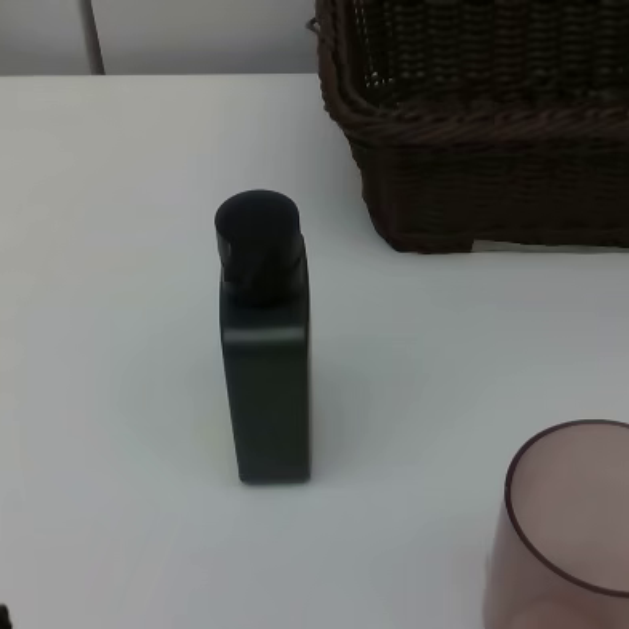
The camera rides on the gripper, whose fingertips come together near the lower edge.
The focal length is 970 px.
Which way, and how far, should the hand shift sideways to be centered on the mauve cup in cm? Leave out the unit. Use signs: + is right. 11.1
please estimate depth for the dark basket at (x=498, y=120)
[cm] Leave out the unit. 44.8
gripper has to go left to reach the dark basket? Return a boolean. false
